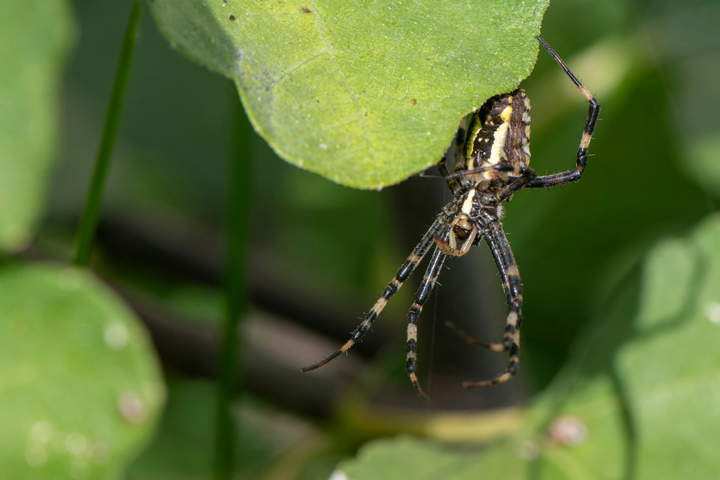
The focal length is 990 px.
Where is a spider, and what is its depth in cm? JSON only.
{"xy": [480, 215], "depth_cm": 9.7}
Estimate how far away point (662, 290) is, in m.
0.089
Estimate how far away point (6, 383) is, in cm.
8.0
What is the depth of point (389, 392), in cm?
9.6
